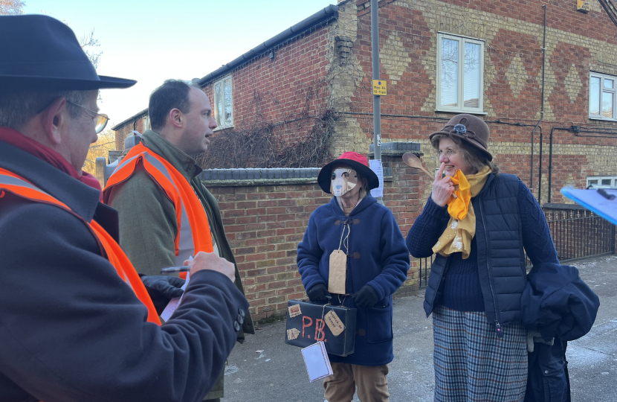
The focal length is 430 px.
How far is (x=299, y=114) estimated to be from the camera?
9.40m

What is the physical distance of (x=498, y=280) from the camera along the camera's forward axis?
7.74 feet

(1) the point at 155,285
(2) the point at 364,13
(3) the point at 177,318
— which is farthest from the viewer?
(2) the point at 364,13

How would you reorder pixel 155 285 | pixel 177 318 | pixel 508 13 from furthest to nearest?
pixel 508 13 → pixel 155 285 → pixel 177 318

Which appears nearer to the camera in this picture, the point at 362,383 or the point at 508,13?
the point at 362,383

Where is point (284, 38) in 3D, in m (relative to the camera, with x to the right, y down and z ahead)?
(-0.54, -3.60, 9.54)

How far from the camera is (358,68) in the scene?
8500 mm

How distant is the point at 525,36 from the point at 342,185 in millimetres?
10344

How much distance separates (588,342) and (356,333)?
11.5 feet

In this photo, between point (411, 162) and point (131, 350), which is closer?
point (131, 350)

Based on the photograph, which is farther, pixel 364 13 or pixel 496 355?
pixel 364 13

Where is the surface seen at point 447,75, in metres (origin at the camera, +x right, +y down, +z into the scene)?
(3.17, -2.87, 9.84)

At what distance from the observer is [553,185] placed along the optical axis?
38.6ft

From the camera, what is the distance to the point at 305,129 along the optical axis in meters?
9.17

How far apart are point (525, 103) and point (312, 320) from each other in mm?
10500

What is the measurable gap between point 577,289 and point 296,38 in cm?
830

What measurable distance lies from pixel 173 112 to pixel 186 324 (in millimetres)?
1560

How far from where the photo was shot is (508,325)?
2.34m

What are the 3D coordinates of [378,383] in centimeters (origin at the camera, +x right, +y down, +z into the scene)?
(46, 120, 284)

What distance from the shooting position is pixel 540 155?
11.5 metres

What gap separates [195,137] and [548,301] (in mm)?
2055

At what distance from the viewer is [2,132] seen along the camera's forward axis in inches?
40.4

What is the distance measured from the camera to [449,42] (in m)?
9.87
